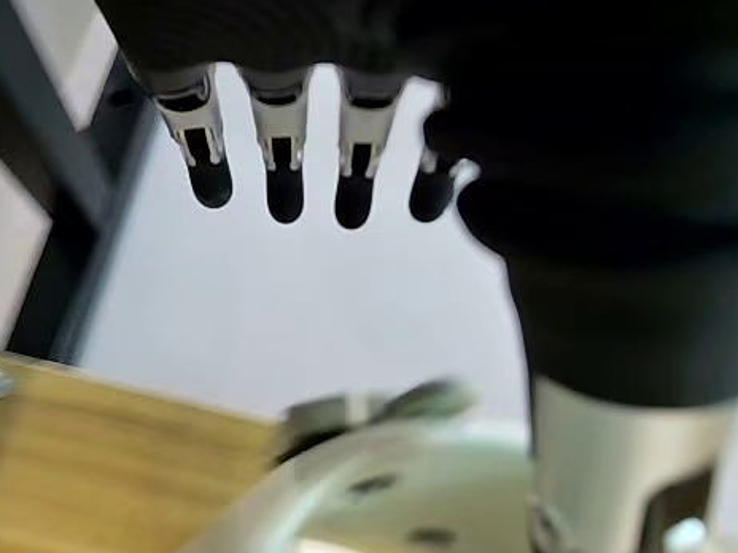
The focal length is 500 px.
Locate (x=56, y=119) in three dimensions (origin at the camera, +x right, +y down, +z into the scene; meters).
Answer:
(-0.097, -0.049, 0.155)

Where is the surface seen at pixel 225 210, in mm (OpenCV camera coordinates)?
(-73, -33, 253)

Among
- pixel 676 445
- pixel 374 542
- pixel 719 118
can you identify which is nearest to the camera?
pixel 719 118

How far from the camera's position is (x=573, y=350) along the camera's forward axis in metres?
0.07

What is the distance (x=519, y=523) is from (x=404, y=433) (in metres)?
0.04

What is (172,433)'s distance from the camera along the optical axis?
168 mm

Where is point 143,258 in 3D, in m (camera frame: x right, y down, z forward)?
(-0.106, -0.008, 0.232)

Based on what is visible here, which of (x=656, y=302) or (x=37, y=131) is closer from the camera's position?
(x=656, y=302)

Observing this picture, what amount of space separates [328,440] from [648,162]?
4.10 inches

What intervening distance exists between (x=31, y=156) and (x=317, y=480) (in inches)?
5.25

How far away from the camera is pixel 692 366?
64 millimetres

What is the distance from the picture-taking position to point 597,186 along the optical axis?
54 mm

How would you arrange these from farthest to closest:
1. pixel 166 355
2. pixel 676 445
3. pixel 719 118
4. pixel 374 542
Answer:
pixel 166 355, pixel 374 542, pixel 676 445, pixel 719 118

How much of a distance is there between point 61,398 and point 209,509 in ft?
0.27

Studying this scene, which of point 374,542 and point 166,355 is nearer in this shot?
point 374,542

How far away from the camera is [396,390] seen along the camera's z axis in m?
0.23

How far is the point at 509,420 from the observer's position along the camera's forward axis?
232 mm

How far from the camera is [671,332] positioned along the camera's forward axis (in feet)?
0.20

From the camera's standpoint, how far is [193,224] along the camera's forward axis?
24.6 centimetres

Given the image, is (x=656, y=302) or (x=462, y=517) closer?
(x=656, y=302)

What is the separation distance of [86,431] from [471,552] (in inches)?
4.89

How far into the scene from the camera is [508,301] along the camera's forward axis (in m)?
0.26
